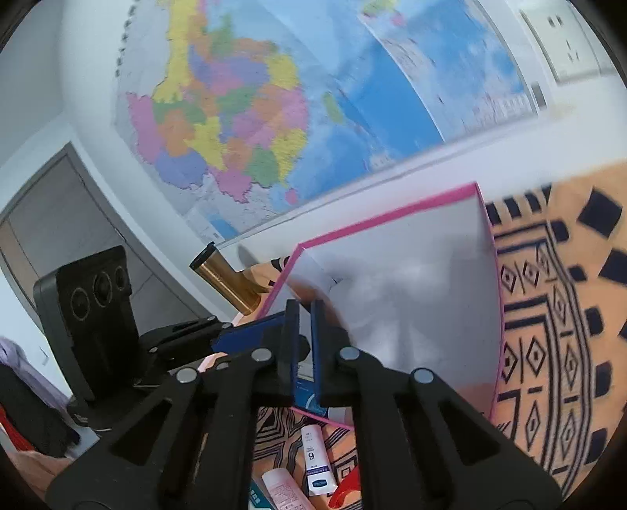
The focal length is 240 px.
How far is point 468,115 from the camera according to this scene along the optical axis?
0.192 m

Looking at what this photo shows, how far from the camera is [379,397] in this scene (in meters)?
0.061

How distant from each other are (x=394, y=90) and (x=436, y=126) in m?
0.064

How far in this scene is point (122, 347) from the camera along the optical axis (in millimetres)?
112

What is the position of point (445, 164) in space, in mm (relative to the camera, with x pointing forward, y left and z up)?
(251, -176, 102)

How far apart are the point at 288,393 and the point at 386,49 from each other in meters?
0.303

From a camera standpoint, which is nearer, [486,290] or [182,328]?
[182,328]

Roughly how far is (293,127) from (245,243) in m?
0.395

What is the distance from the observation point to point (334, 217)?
0.417 m

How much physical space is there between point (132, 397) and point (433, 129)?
0.365 meters

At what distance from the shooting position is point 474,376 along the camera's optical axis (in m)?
0.164

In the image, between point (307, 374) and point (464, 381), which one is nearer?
point (464, 381)

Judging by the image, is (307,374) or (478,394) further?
(307,374)

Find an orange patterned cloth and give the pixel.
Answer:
[557, 314]

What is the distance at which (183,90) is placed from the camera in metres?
0.359

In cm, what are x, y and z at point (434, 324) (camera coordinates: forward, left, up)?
(24.3, -15.3, -9.2)

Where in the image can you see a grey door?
(47, 220)

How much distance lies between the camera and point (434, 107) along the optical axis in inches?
8.26

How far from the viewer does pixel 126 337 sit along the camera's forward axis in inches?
4.77
